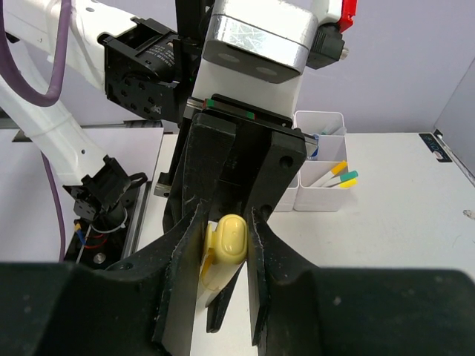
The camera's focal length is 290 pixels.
**In which direction and by how much should the end effector translate sideways to align with the yellow marker located at [226, 242]? Use cm.**
0.2 cm right.

